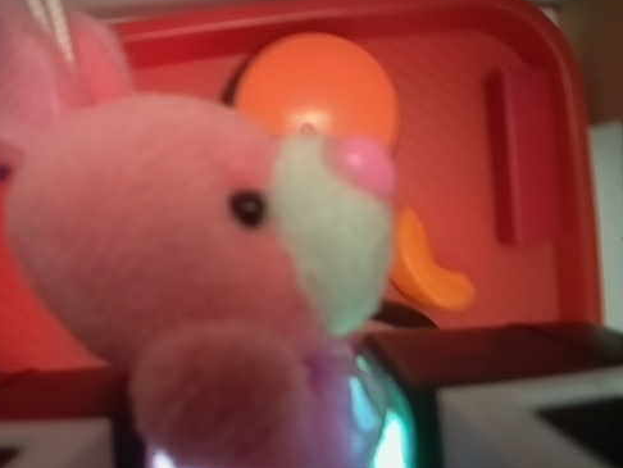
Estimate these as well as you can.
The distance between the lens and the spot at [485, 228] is 9.8 inches.
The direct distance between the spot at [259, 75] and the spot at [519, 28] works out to 5.9 inches.
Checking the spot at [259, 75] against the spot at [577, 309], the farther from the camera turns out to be the spot at [577, 309].
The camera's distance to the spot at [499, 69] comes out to 9.2 inches.
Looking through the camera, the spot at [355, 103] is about 7.6 inches away.
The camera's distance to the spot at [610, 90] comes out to 8.7 inches.
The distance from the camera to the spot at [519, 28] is 9.1 inches.
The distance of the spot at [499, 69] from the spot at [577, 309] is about 5.6 inches.
